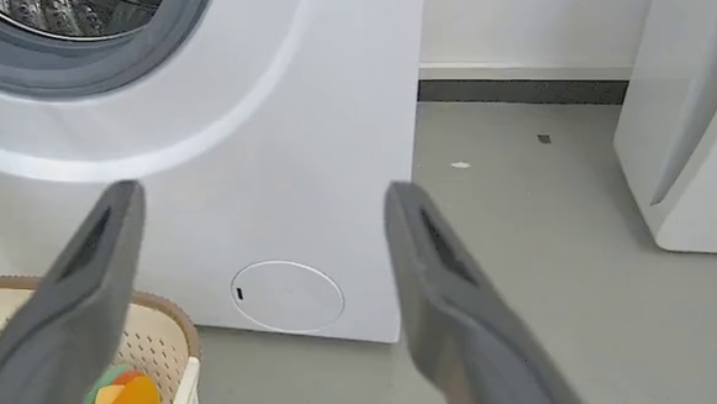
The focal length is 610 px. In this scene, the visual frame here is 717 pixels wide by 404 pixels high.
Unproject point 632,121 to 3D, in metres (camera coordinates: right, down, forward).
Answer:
(0.345, -0.105, 0.842)

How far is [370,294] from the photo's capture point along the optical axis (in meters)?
0.602

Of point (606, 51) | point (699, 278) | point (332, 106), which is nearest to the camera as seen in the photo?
point (332, 106)

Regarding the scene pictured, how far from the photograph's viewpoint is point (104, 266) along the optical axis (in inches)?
3.40

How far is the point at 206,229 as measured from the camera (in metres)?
0.553

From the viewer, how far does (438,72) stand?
1.002 meters

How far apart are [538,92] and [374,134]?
62.1cm

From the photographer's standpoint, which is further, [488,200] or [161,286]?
[488,200]

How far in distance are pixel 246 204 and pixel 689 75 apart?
1.583ft

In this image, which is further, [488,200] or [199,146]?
[488,200]

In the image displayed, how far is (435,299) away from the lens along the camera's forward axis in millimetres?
87

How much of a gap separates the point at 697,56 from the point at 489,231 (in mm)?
301

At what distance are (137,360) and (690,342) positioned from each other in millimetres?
568

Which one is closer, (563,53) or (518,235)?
(518,235)

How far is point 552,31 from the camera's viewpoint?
95.6 cm

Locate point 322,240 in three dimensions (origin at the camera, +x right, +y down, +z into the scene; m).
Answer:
(-0.034, 0.034, 0.556)

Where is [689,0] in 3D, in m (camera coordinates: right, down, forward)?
(0.336, -0.209, 0.675)

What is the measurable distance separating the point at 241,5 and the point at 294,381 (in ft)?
1.313

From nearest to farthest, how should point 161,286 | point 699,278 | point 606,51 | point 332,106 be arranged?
point 332,106 → point 161,286 → point 699,278 → point 606,51

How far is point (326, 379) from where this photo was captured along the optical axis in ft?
2.144

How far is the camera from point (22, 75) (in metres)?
0.473

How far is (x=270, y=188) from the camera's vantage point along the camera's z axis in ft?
1.697

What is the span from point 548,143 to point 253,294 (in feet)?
1.825
